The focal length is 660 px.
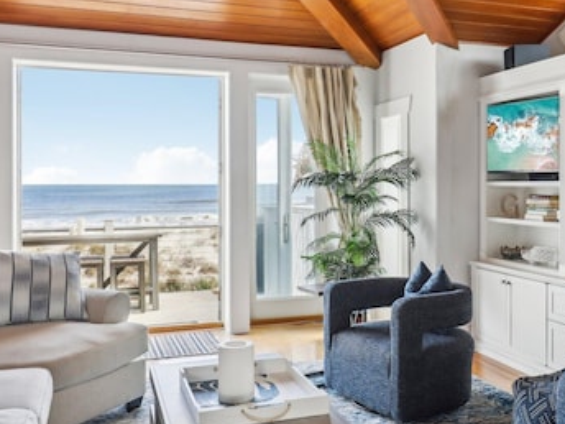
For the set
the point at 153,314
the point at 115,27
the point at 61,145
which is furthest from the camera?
the point at 61,145

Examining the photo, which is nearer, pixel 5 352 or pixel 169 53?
pixel 5 352

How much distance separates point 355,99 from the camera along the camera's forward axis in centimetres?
591

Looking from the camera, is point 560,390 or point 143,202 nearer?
point 560,390

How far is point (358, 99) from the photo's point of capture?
19.6 ft

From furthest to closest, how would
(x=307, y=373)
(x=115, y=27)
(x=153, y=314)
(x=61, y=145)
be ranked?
(x=61, y=145)
(x=153, y=314)
(x=115, y=27)
(x=307, y=373)

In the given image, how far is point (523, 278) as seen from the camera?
4433 millimetres

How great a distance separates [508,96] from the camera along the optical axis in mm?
4703

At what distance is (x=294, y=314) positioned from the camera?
625 cm

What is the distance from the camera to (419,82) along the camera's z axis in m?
5.20

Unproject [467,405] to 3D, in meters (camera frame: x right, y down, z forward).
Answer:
(1.04, 1.08, 3.69)

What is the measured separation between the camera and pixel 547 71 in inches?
168

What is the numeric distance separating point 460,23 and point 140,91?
9.05 meters

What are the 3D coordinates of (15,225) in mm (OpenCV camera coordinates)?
(-2041, 99, 5383)

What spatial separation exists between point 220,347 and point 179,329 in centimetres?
352

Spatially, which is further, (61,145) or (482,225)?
(61,145)

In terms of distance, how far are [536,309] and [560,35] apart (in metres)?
2.17

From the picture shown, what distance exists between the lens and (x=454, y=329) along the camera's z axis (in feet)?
12.1

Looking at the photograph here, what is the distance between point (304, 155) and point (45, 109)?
25.7 ft

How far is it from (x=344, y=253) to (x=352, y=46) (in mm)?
1808

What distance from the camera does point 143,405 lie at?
4.04 meters

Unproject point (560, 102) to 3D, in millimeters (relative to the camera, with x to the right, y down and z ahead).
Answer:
(1856, -727, 4232)

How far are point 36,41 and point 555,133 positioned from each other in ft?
12.9
